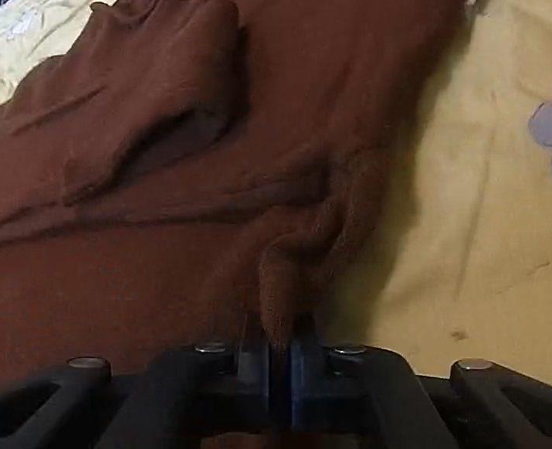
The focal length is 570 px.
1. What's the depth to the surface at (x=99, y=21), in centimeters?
39.6cm
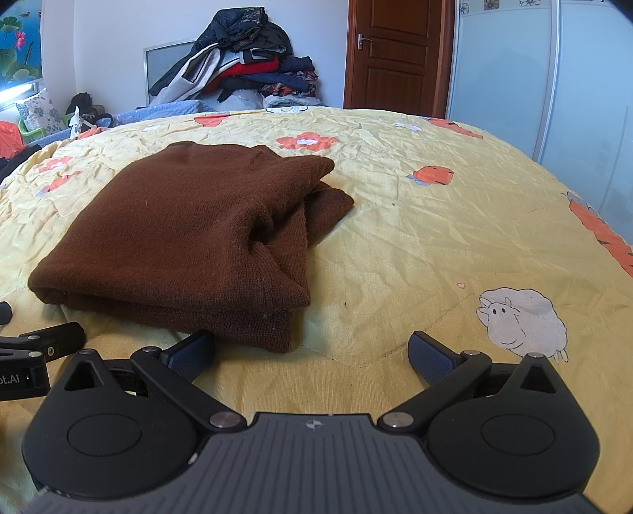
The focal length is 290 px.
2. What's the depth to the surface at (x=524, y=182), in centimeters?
35.8cm
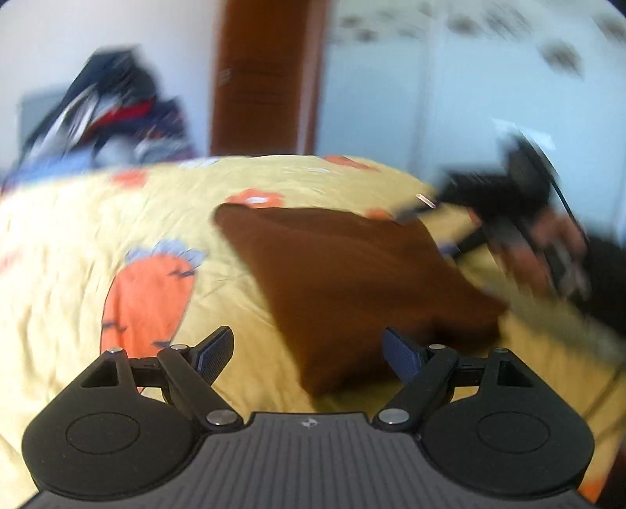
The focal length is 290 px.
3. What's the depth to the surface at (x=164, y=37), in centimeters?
161.7cm
